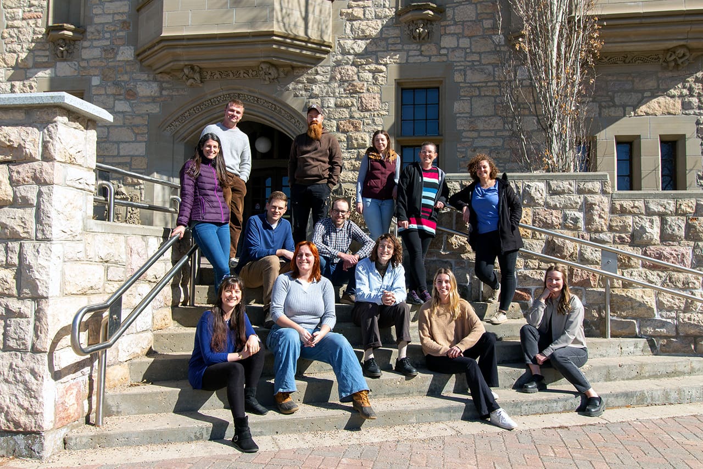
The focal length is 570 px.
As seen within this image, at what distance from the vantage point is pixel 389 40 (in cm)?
951

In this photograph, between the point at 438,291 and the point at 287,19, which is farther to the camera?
the point at 287,19

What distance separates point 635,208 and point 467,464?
412 centimetres

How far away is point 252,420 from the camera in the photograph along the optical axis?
4.16 meters

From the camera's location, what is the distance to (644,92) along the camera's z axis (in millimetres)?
8883

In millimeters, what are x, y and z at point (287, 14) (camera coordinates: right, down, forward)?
(-1040, -3570, 9195)

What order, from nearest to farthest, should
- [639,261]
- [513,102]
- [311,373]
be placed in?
[311,373] < [639,261] < [513,102]

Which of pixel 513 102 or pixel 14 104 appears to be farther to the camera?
pixel 513 102

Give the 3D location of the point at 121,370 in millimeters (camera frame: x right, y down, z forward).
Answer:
(-1853, 1098, 4562)

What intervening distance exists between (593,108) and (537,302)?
16.6ft

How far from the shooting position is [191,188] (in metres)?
5.13

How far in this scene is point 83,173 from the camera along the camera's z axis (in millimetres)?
4273

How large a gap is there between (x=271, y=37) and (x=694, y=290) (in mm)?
6910

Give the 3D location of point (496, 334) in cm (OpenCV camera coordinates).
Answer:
(142, 98, 556)

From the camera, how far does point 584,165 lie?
347 inches

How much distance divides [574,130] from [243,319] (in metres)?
6.13

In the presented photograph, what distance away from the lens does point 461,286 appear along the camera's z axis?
643cm

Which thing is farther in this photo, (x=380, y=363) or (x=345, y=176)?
(x=345, y=176)

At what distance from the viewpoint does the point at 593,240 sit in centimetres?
650

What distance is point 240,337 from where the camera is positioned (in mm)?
4387

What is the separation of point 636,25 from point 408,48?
346 cm

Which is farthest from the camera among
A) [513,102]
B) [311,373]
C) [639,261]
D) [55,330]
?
[513,102]

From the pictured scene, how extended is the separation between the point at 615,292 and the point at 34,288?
5.67m
